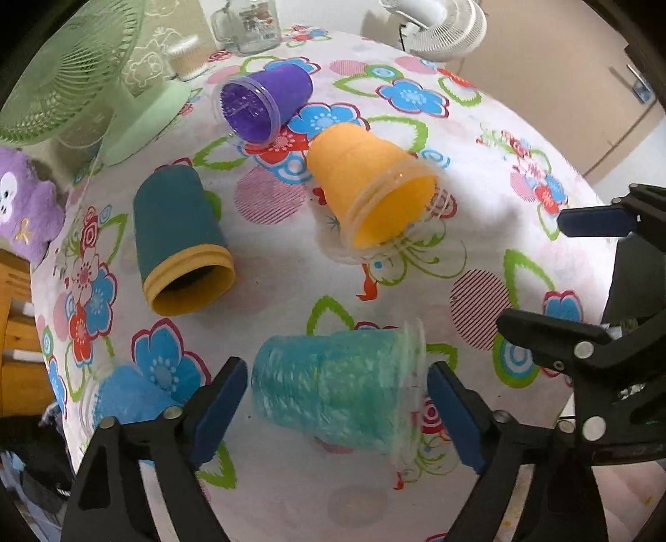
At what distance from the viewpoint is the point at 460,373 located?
6.28 inches

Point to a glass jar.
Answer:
(249, 25)

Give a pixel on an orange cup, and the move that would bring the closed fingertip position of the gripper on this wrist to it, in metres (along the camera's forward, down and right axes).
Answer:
(366, 187), offset (-0.012, -0.085, 0.016)

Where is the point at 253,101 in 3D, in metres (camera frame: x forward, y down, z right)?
(0.200, -0.193, -0.083)

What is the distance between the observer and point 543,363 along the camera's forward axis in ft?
0.231

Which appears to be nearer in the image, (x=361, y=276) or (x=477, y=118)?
(x=361, y=276)

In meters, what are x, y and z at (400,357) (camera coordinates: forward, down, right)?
(0.099, 0.027, 0.026)

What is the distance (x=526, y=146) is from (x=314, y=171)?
0.857 ft

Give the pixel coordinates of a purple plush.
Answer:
[21,212]

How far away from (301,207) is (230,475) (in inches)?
8.59

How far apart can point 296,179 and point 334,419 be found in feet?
0.589

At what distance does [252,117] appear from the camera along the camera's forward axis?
199 millimetres

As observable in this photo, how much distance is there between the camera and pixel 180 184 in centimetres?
15.2

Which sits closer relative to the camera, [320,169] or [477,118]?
[320,169]

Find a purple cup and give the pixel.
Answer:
(262, 99)

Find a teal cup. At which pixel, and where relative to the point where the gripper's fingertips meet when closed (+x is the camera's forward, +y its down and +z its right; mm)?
[337, 392], offset (-32, 7, 1)

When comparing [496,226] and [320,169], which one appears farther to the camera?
[496,226]

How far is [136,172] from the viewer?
21.7cm

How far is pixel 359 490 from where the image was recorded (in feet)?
0.470

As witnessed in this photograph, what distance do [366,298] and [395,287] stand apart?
22mm

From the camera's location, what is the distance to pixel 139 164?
0.719 feet

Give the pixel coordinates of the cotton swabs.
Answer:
(185, 58)

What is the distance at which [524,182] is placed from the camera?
193 millimetres
